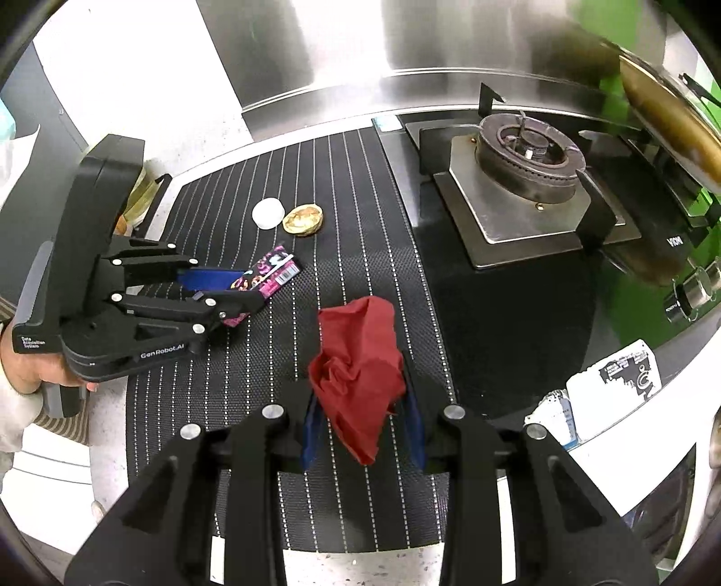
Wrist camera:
viewer distance to the spot at [160, 337] ... 118 millimeters
excess range of the spot at [246, 169] relative to the crumpled red paper at pixel [361, 365] ... 239 millimeters
camera distance difference the spot at [392, 259] vs the spot at [573, 398] ... 80 millimeters
the spot at [390, 238] depth from viewpoint ... 228 millimeters
the spot at [361, 450] distance from lens ... 80 millimeters
depth to the spot at [298, 154] ... 317 millimeters
